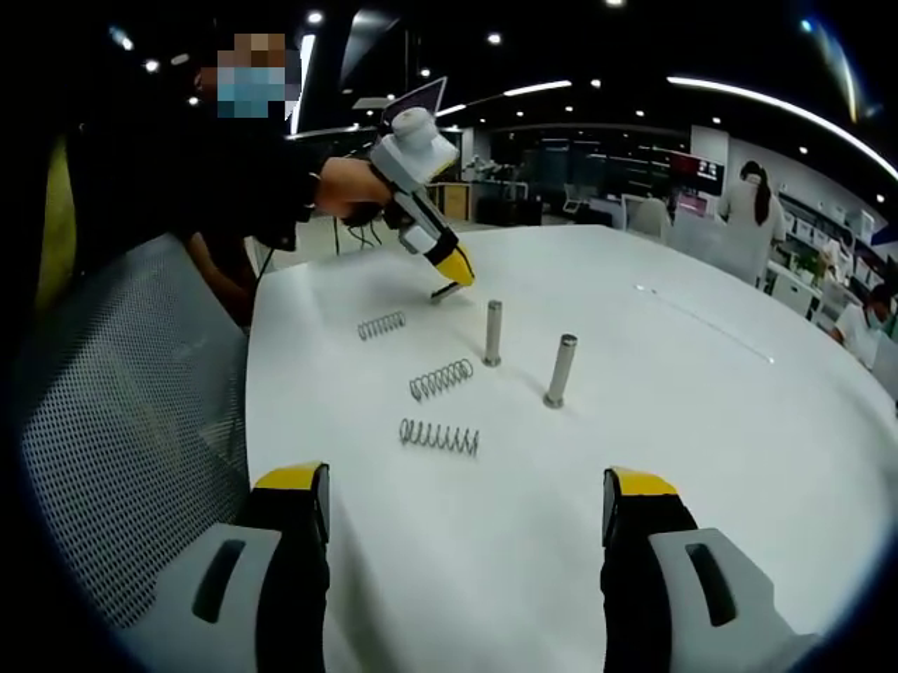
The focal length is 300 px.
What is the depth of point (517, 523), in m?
0.14
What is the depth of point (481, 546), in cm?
12.8
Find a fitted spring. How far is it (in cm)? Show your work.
Location: (394, 321)
Edges: (358, 333), (405, 318)
Size in pixels = √((405 − 358)² + (333 − 318)²) = 49 px
True size ≈ 5.6 cm
Distance from the camera = focal length × true size ÷ size in pixels = 300 × 5.6 ÷ 49 = 34.3 cm
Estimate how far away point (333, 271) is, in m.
0.50
